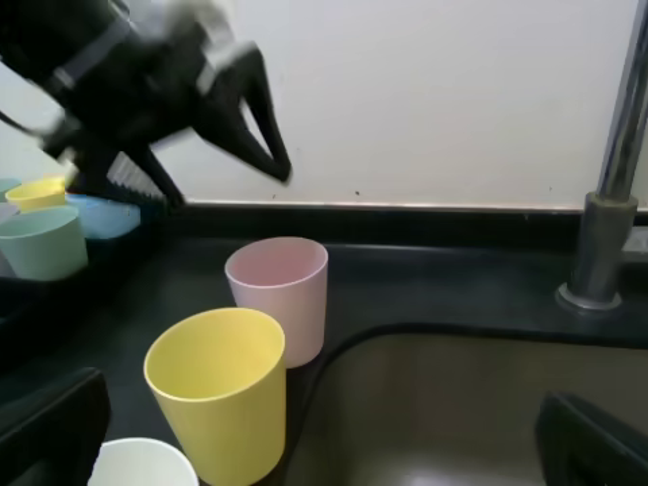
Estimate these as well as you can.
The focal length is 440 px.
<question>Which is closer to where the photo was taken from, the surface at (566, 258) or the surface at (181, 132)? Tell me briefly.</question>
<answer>That would be the surface at (181, 132).</answer>
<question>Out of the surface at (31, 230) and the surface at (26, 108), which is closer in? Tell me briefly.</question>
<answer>The surface at (31, 230).</answer>
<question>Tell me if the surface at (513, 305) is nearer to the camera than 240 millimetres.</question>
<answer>No.</answer>
